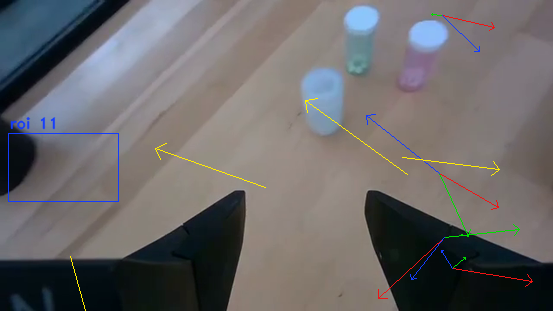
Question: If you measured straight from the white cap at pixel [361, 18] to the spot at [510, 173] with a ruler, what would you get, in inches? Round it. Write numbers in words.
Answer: seven inches

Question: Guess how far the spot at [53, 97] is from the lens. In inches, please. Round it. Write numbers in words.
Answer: fourteen inches

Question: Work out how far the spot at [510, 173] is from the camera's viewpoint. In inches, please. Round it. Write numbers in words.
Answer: nine inches

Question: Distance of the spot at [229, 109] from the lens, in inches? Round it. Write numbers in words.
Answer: twelve inches

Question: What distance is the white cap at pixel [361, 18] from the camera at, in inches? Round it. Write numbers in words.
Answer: nine inches

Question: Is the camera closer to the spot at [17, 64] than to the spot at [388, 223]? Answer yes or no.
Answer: no

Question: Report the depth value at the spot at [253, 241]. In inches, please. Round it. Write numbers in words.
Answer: nine inches

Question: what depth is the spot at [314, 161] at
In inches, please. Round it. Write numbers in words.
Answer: ten inches

